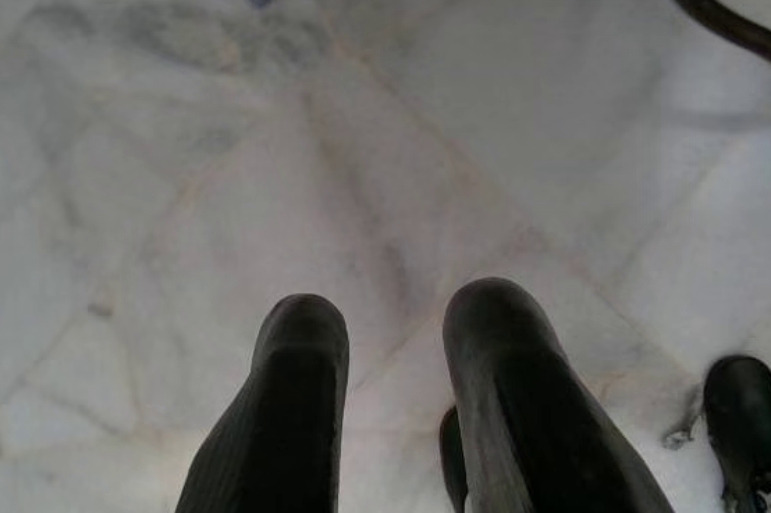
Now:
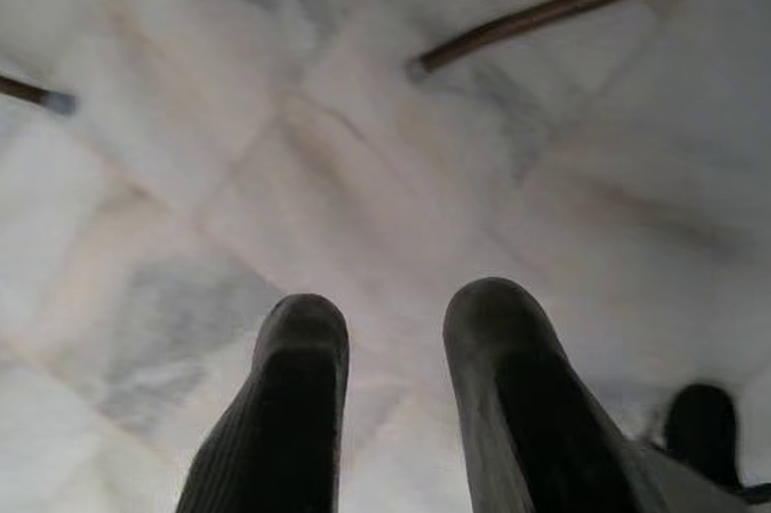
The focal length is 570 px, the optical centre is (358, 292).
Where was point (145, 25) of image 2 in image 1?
out of view
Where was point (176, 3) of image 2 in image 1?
out of view
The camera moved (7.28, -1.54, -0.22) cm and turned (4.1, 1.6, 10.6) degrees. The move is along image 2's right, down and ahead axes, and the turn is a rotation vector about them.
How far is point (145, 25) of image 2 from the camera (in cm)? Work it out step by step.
Same point in image 1: out of view, so can't triangulate
Estimated depth ≈ 76.3 cm
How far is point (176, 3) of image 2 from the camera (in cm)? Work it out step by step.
Same point in image 1: out of view, so can't triangulate
Estimated depth ≈ 75.1 cm
